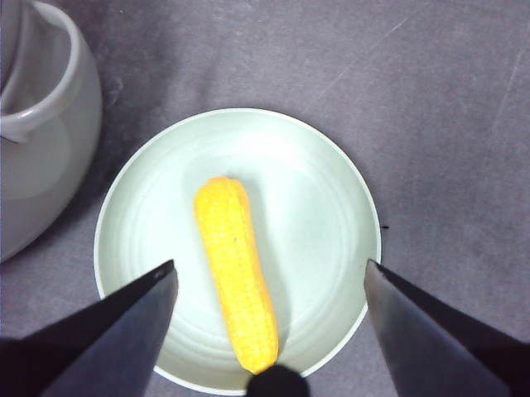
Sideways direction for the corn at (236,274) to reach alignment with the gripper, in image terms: right.
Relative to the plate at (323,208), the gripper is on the left.
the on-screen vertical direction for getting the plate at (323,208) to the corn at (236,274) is down
